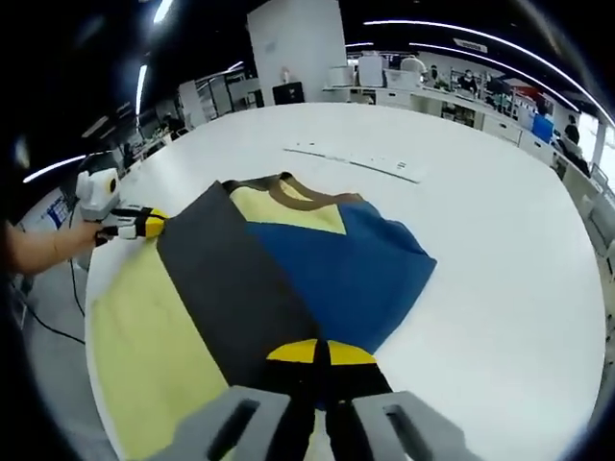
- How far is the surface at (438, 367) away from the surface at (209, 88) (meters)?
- ~6.299 meters
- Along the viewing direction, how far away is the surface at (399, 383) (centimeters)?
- That's 11.0 centimeters.
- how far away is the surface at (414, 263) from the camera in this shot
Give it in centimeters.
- It's 16.1 centimeters away.
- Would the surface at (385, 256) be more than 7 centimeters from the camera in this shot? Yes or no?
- yes
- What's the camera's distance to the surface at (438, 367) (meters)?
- It's about 0.110 meters away.
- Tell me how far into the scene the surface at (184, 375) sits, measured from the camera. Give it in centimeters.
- Estimated at 11.9 centimeters.
